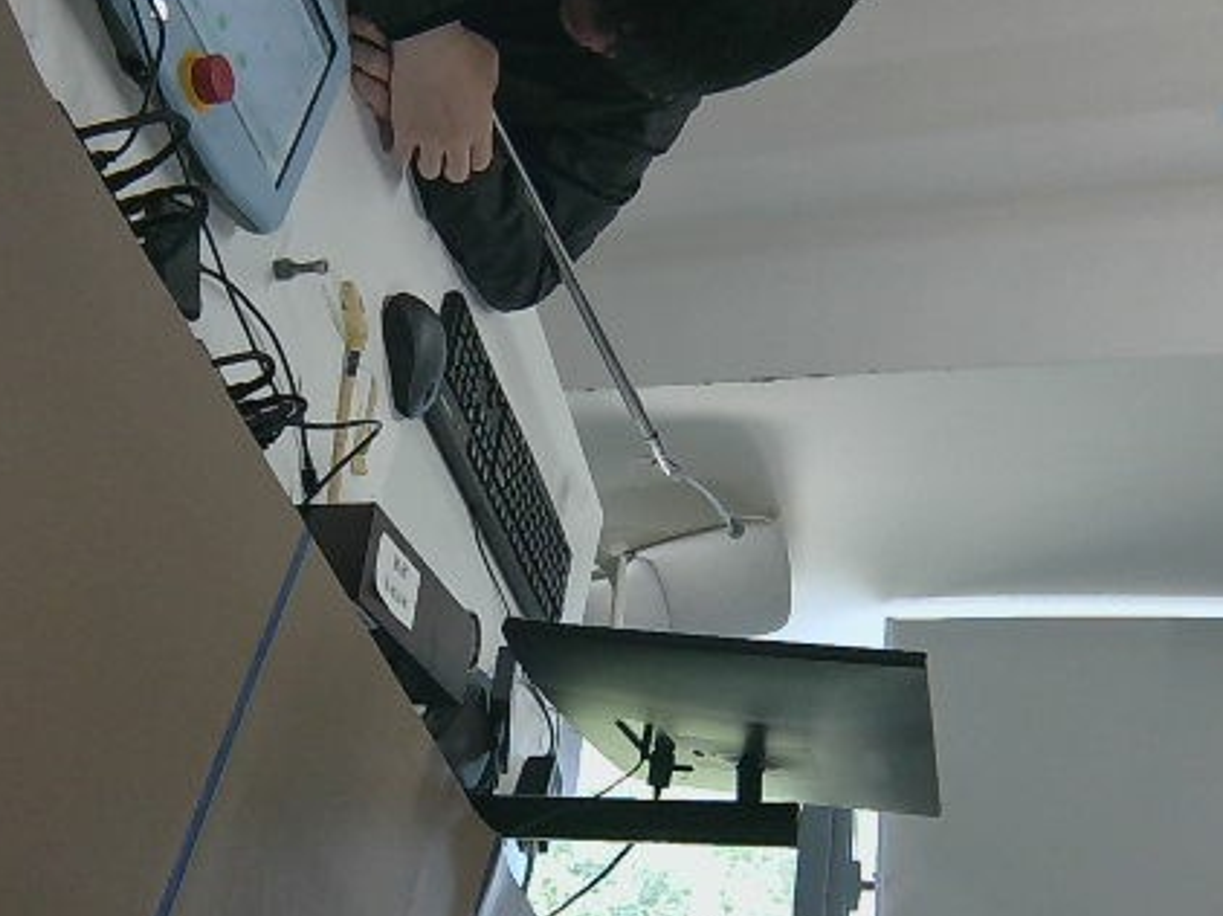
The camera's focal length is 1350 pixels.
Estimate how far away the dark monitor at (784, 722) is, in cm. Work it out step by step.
True size ~ 31.5 cm
Endpoints: (554, 704), (932, 735)
Size in the image = sqrt((932 - 554)**2 + (735 - 704)**2) = 379 px
Distance from the camera = focal length * true size / size in the image = 1350 * 31.5 / 379 = 112.2 cm
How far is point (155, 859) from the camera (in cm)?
67.1
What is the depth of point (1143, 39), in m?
2.394
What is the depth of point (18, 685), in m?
0.577
